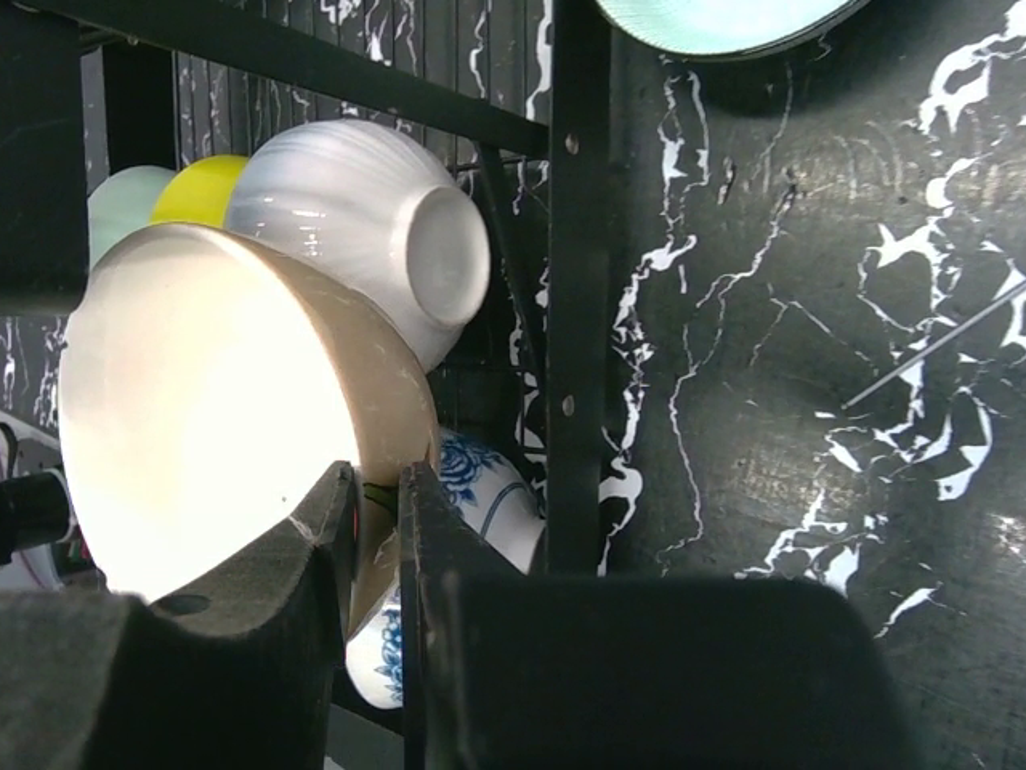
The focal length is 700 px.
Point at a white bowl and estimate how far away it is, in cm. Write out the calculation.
Pixel: (348, 199)
Opposite edges: (265, 145), (481, 300)
Size in pixels = √((481 − 265)² + (300 − 145)²) = 266 px
Real size ≈ 10.1 cm
Distance = focal length × real size ÷ size in pixels = 700 × 10.1 ÷ 266 = 26.6 cm
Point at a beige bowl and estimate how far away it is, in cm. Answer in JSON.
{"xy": [239, 376], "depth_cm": 20.1}
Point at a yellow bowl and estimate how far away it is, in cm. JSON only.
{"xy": [193, 201], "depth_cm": 30.1}
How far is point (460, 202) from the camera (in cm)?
26.5
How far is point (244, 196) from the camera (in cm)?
25.5
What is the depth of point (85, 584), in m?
0.624
